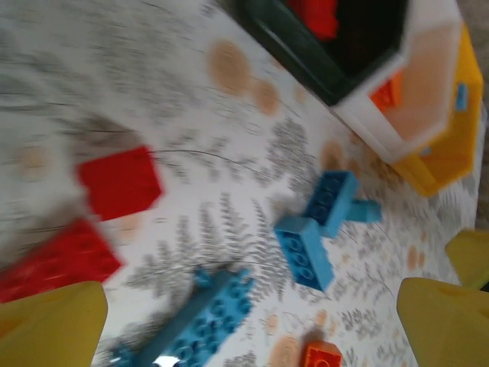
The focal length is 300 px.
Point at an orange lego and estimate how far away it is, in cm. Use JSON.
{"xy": [322, 353], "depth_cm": 27.5}
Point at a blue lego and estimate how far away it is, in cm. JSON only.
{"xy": [298, 233], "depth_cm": 23.2}
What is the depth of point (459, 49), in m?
0.329
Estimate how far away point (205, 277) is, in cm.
20.3
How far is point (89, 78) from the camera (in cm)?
16.0
